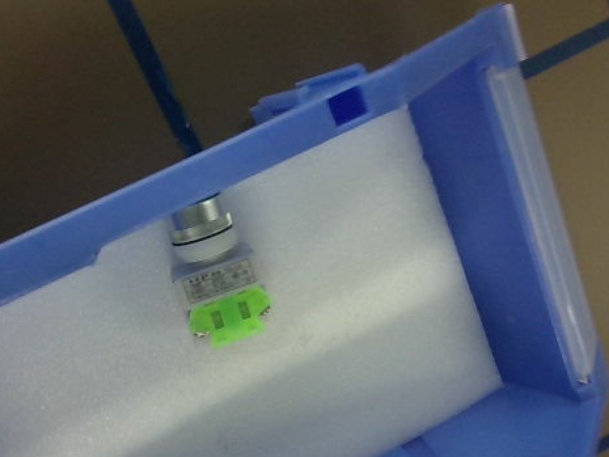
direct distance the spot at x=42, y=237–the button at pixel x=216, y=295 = 136 millimeters
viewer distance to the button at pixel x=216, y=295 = 287 millimeters
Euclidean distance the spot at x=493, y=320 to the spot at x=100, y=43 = 243 millimeters
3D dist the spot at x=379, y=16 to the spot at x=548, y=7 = 93 millimeters
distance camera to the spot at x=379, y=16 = 306 millimeters
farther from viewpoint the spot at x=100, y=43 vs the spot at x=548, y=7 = the spot at x=548, y=7
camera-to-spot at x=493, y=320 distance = 329 millimeters
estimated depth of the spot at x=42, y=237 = 157 millimeters
